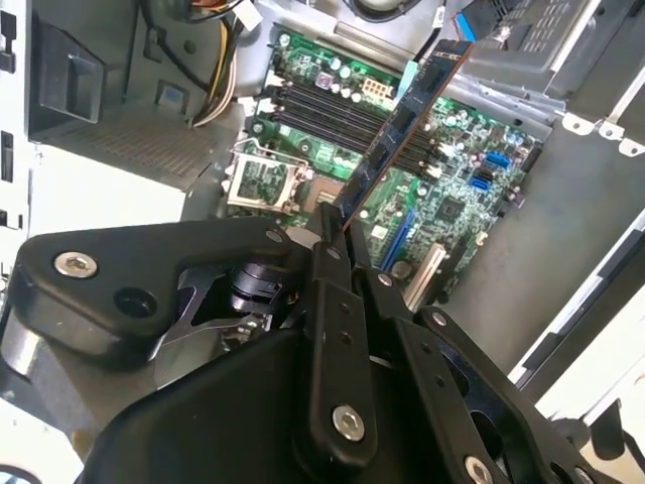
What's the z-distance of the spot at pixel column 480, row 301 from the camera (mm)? 368 millimetres.
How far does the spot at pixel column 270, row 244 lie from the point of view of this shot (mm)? 107 millimetres.
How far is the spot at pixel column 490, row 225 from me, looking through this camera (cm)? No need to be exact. 38 centimetres.
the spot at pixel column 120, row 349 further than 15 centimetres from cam No.
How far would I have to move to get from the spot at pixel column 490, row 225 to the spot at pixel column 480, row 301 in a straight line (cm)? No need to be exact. 7 centimetres.
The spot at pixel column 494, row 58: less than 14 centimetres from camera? No.
